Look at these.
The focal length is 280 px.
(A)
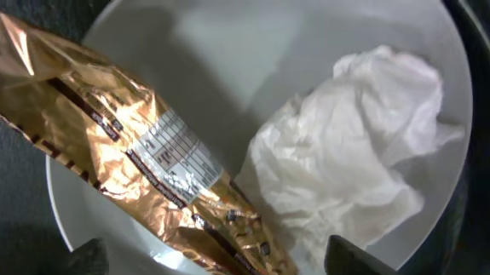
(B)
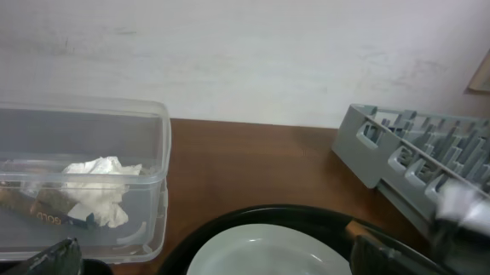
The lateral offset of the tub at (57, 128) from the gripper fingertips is 22.9 cm left.
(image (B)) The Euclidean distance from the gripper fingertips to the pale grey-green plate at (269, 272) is 23.0 cm.
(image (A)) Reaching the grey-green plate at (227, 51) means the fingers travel 0.4 cm right, 5.9 cm up and 5.9 cm forward.
